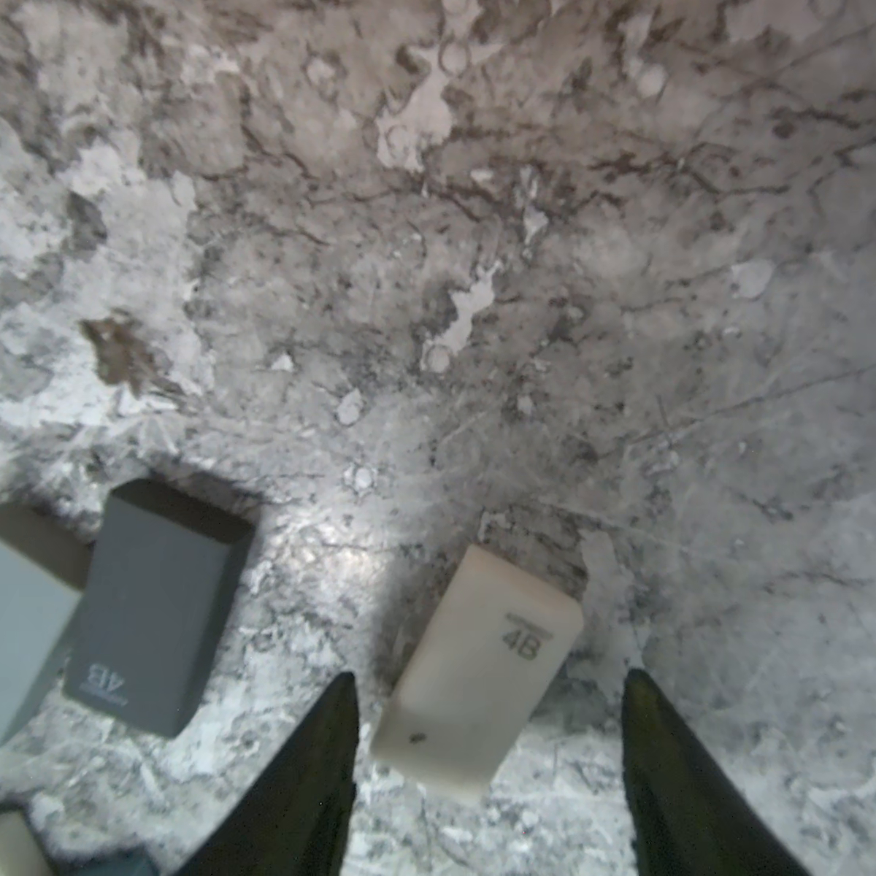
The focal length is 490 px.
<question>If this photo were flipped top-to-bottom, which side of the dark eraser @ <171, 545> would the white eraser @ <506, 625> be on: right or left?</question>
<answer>right</answer>
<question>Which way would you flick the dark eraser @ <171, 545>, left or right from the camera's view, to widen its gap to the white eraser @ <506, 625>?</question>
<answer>left</answer>
